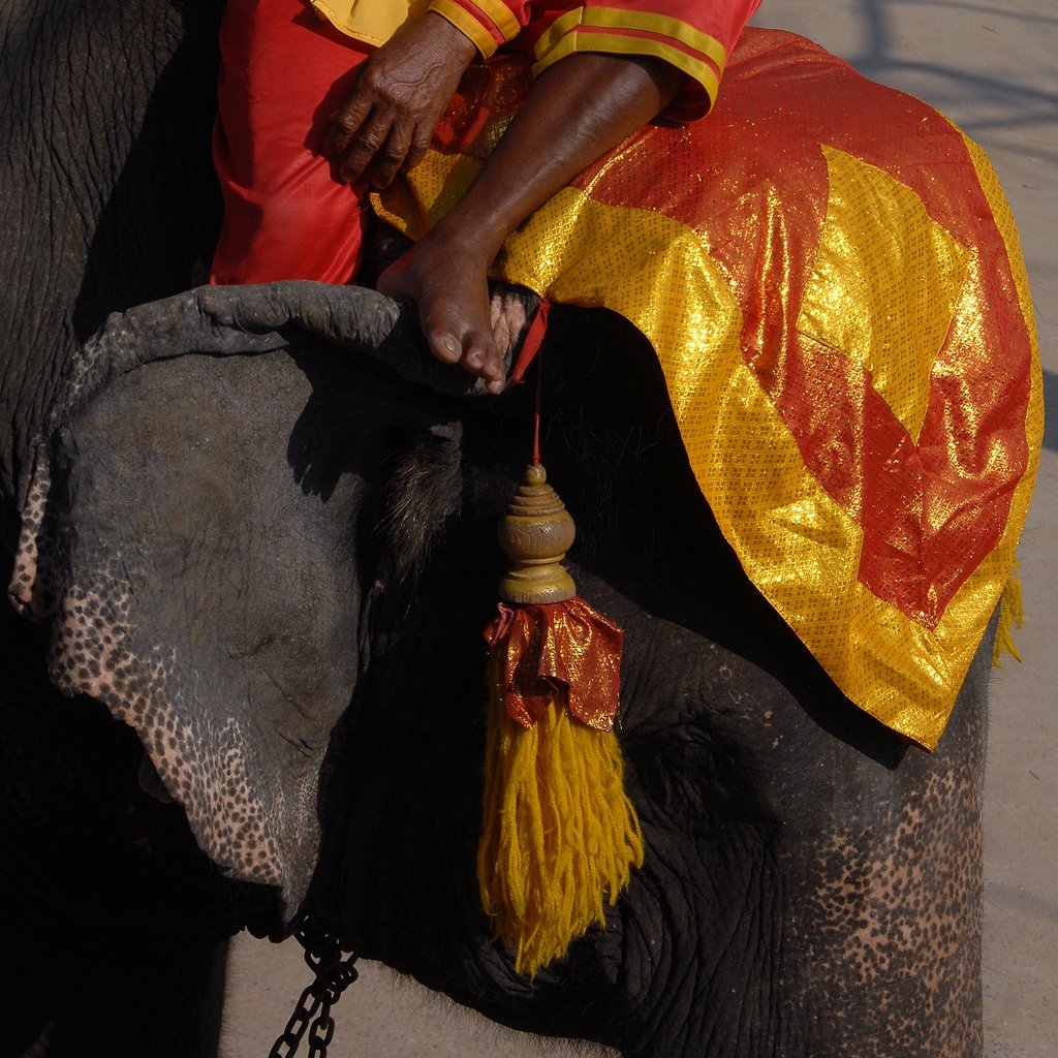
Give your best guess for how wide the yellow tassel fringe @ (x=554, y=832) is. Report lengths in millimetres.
153 millimetres
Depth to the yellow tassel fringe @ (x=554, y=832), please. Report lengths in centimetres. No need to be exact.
227 centimetres
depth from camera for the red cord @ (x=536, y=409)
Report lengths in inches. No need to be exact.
89 inches
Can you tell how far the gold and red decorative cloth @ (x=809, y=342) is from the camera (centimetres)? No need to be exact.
222 centimetres
